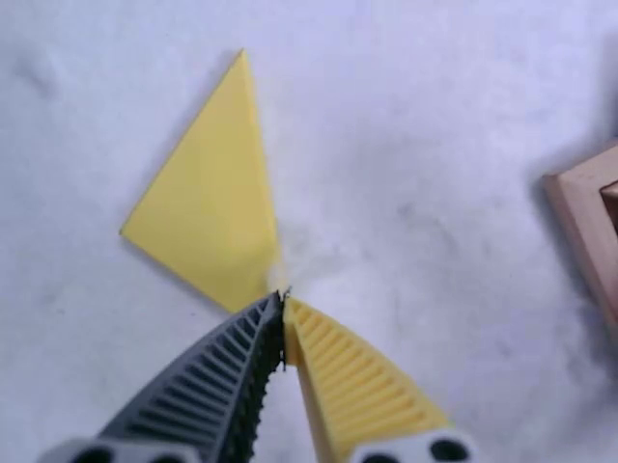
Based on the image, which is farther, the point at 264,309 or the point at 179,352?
the point at 179,352

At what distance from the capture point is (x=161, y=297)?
0.148 meters

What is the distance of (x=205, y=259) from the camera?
140 millimetres

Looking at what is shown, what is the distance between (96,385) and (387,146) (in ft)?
0.422

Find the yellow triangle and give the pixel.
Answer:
(208, 199)

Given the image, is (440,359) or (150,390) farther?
(440,359)

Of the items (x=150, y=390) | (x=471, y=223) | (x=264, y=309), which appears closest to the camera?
(x=150, y=390)

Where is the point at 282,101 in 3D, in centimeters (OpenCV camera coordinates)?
(-0.8, -4.2, 14.0)

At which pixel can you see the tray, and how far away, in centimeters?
(583, 222), 13.8 centimeters

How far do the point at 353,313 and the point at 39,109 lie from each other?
0.122 metres

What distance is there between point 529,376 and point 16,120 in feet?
0.627

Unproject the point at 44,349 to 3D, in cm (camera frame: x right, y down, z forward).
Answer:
(-9.0, 4.0, 15.0)

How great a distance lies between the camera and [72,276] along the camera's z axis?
0.147 meters

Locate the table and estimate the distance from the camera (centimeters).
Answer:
(435, 145), 14.2 centimeters

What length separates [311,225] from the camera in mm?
145

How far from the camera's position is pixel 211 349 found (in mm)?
103

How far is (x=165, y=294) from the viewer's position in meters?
0.148

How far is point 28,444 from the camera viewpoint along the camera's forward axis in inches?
6.11

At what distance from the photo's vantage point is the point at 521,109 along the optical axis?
0.460 ft

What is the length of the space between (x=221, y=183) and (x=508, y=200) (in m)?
0.093
